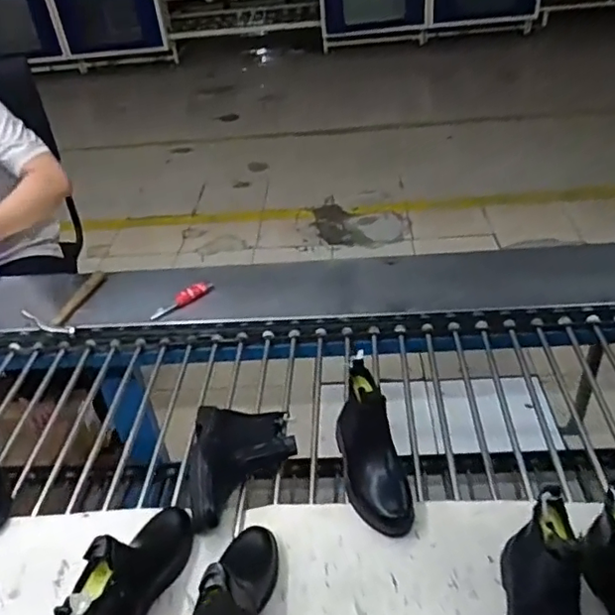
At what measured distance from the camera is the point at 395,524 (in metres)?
0.88

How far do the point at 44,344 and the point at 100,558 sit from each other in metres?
0.75

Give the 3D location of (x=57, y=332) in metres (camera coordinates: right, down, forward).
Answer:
(-0.575, 0.058, 1.329)

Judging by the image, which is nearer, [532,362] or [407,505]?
[407,505]

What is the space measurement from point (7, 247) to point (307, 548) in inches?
51.27

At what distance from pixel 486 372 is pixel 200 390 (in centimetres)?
59.1

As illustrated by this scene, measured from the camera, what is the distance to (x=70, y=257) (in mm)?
2041

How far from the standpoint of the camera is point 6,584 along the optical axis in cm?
86.4

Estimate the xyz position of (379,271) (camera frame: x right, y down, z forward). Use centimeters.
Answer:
(17.4, -8.7, 140.0)

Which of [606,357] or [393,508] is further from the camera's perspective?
[606,357]

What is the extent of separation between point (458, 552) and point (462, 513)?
69 millimetres

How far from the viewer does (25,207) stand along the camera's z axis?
145.0 centimetres

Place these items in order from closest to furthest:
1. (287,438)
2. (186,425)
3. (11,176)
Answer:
1. (287,438)
2. (186,425)
3. (11,176)

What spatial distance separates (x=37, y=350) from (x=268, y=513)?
0.73 metres

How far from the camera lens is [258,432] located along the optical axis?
105.0 centimetres

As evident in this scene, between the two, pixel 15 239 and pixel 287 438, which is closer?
pixel 287 438

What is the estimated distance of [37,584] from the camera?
0.86 metres

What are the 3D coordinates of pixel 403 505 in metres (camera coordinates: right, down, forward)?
(0.147, 0.305, 0.892)

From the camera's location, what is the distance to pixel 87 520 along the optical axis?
93.8 centimetres

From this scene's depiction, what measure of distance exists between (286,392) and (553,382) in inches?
21.44

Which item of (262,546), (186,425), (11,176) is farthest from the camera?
(11,176)

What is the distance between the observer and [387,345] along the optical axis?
1.26m

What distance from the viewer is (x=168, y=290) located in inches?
55.28
